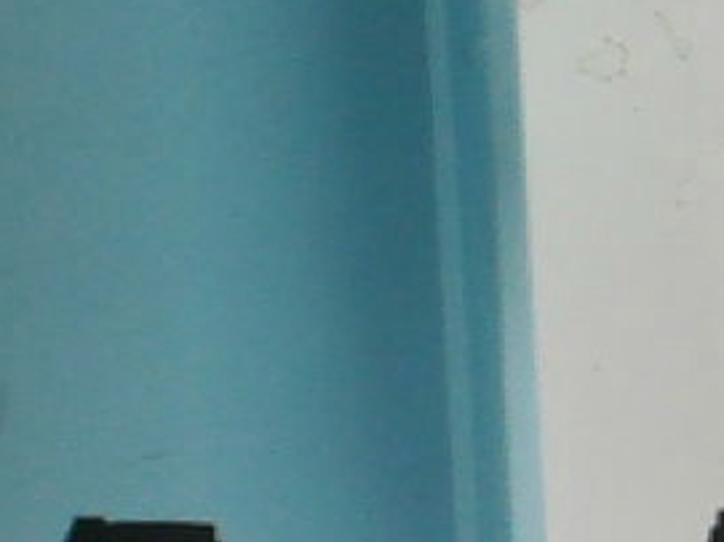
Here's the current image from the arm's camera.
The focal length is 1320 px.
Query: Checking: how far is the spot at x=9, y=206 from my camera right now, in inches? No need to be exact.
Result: 10 inches
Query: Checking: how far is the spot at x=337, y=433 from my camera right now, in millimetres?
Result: 255 millimetres
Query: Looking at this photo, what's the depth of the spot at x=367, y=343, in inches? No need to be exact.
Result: 10 inches
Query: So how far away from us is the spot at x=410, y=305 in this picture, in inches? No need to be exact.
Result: 10 inches
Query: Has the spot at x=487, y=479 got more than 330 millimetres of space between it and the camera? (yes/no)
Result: no
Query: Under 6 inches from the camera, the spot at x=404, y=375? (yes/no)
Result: no
